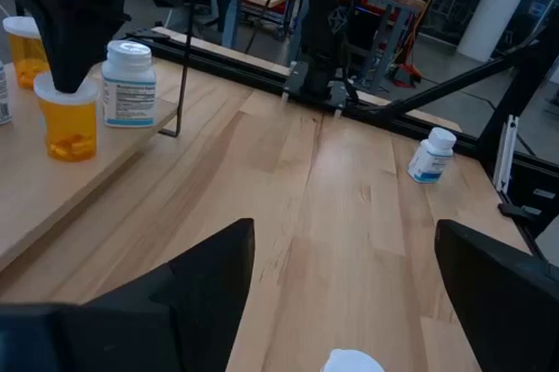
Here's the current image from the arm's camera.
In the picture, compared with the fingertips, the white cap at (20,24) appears higher.
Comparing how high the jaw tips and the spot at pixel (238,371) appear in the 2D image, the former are higher.
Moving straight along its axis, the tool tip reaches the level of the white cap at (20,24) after 12 inches.
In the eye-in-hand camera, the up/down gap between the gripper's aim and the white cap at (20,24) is 3 inches up.
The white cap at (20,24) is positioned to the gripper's left.
